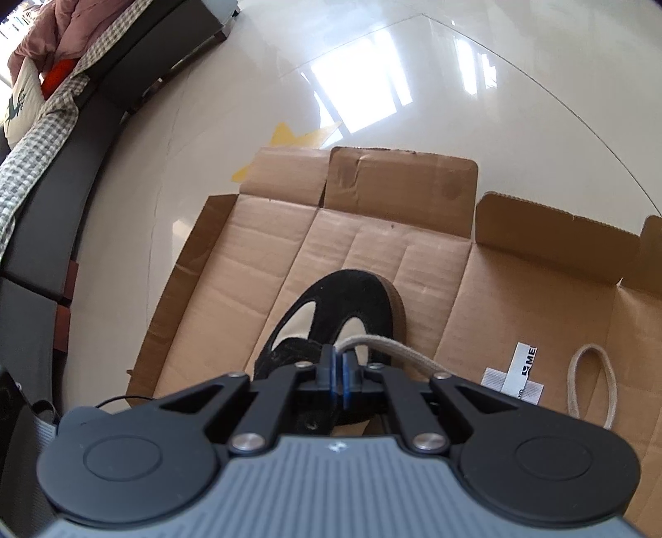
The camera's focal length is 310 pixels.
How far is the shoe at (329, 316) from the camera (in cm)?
22.1
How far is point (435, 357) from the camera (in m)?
0.210
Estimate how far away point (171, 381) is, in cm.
30.7
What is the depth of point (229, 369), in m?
0.279
